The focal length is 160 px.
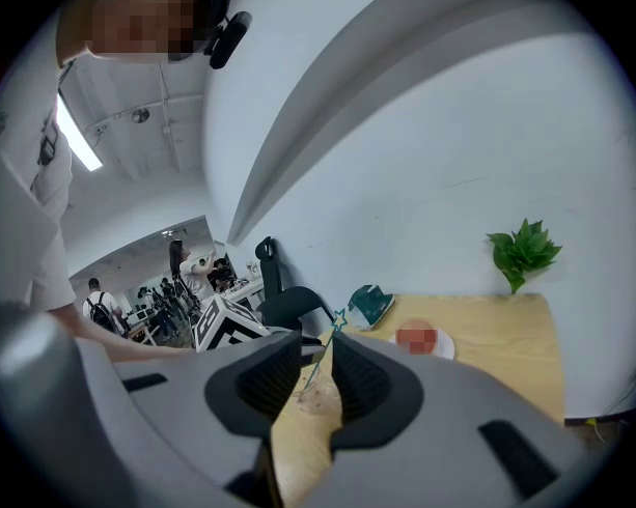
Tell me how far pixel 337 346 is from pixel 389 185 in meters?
0.486

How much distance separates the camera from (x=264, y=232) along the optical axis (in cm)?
136.9

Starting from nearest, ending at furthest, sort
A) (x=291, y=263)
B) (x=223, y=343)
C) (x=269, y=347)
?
(x=269, y=347), (x=223, y=343), (x=291, y=263)

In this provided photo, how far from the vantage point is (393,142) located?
14.73 inches

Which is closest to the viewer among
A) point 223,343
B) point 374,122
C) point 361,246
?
point 223,343

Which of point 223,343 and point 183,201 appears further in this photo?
point 183,201

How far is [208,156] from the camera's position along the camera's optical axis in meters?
1.632

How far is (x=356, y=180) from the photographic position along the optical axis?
1.704 feet

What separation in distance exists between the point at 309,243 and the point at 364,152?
1.789 feet

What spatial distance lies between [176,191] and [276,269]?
10.071ft

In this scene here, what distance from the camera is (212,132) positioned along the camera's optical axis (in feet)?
3.902

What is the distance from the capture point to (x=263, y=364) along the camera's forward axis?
6.6cm

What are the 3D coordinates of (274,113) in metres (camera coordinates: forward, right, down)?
(0.447, -0.156, -0.515)

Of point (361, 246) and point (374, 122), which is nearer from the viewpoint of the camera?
point (374, 122)

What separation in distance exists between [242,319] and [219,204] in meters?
2.306

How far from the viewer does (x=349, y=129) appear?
45.0 cm

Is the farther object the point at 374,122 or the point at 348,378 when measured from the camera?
the point at 374,122

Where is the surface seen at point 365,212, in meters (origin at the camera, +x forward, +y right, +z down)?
(0.543, 0.172, -0.152)

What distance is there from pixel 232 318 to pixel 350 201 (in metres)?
0.546

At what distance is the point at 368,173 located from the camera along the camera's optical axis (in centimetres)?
47.5

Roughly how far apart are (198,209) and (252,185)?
2.494 m

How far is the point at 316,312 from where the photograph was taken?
3.803 feet

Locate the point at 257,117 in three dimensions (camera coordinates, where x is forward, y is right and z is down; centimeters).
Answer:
(53.1, -25.9, -59.9)
